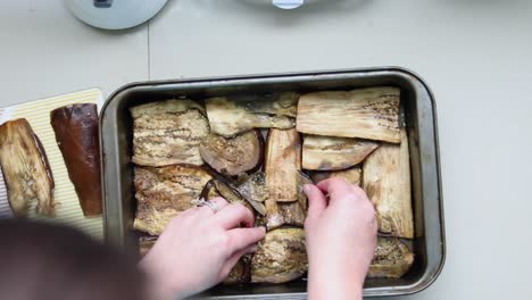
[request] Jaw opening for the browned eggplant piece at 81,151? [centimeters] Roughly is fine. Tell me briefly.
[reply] Around 4 cm across.
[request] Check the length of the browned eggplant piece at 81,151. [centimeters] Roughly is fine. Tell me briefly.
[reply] 13 cm end to end.
